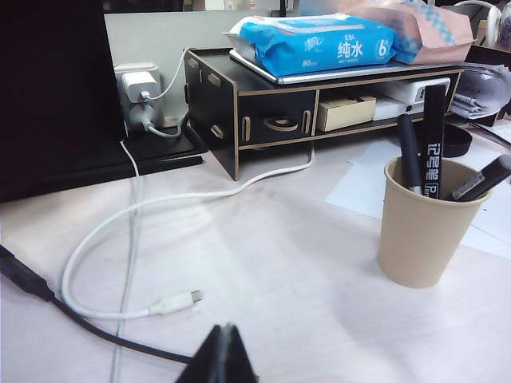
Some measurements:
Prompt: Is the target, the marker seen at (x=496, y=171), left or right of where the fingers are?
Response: Right

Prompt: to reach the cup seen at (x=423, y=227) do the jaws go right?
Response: Yes

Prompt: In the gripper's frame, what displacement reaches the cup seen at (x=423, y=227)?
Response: Right by 126 mm / down by 73 mm / forward by 158 mm

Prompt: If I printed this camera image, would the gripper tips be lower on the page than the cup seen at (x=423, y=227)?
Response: Yes

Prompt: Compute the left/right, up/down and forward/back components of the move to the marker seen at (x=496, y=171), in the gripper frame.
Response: Right by 155 mm / down by 20 mm / forward by 144 mm

